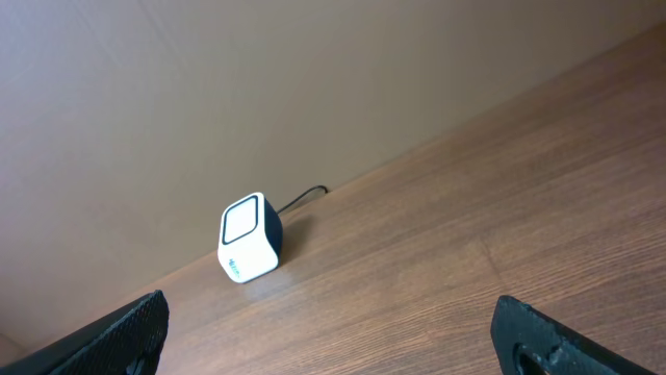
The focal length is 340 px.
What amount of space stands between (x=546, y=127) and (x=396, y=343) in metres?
0.343

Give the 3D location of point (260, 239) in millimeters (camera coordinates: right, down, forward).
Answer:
(-102, 78, 500)

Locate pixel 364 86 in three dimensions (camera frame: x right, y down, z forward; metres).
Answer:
(0.058, -0.164, 0.560)

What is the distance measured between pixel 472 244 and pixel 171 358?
1.395 feet

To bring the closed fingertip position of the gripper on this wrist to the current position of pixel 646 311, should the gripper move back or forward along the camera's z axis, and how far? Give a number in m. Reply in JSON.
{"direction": "forward", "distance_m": 0.123}

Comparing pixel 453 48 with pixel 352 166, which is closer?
pixel 453 48

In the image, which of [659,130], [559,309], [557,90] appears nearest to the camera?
[559,309]

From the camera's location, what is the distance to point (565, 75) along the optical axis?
0.528 meters

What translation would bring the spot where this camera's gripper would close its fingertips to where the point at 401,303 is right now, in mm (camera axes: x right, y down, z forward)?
(70, 80, 235)

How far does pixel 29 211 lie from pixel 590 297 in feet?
2.975

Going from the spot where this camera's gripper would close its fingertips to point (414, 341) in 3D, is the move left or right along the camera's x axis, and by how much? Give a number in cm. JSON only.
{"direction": "right", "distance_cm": 7.3}

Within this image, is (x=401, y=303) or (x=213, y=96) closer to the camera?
(x=401, y=303)

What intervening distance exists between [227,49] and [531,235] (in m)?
0.491

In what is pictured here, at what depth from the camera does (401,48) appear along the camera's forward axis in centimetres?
53.2

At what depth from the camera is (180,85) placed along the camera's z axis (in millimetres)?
560

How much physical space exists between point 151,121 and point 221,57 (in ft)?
0.570

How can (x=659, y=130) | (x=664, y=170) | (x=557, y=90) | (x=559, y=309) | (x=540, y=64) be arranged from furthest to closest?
1. (x=540, y=64)
2. (x=557, y=90)
3. (x=659, y=130)
4. (x=664, y=170)
5. (x=559, y=309)

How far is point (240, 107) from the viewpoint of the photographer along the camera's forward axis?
57.8cm

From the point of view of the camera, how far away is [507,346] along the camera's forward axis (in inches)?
3.41

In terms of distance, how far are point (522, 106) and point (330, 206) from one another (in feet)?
1.136

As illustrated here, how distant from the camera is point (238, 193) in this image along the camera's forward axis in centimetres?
65.4

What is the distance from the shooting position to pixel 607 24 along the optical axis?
511mm

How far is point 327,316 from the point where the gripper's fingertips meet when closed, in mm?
298

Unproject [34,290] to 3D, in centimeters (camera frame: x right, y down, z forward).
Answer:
(-68.1, 24.0, 77.2)

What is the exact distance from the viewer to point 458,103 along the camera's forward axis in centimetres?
57.1

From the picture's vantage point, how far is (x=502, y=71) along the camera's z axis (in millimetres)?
546

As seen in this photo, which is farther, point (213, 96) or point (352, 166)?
point (352, 166)
